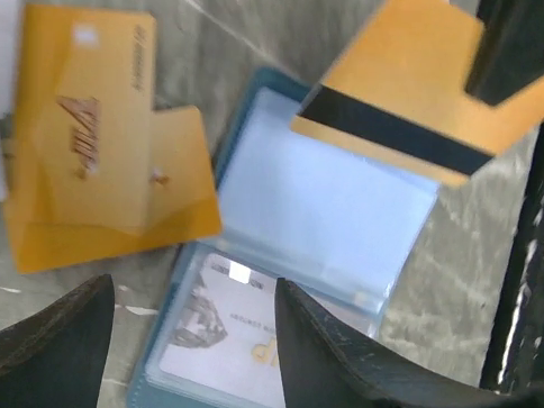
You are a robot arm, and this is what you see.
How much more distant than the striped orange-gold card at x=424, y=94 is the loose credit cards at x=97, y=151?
2.8 cm
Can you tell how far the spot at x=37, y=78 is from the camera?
18.4 cm
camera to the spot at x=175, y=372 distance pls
20.1 cm
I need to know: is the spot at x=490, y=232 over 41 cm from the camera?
no
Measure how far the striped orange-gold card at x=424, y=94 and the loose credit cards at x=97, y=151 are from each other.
12.3 cm
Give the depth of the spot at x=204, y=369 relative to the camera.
20.4 cm
